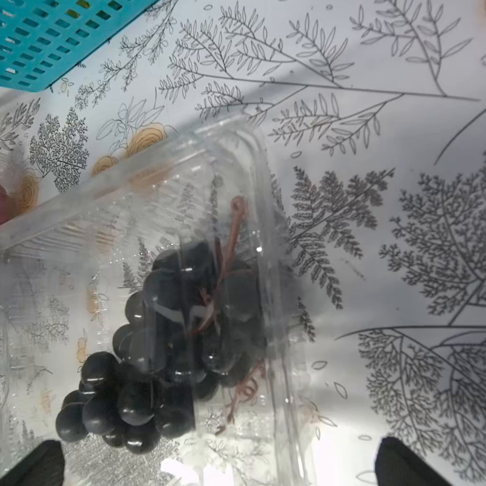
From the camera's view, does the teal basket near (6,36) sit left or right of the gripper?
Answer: Left
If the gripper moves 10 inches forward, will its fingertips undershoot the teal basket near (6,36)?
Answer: No
